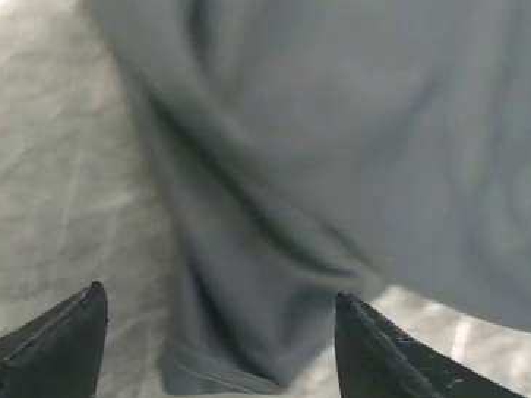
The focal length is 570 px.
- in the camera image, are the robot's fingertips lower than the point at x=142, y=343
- no
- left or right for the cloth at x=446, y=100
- right
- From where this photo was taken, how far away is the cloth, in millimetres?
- 243 millimeters
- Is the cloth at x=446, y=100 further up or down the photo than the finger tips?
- up
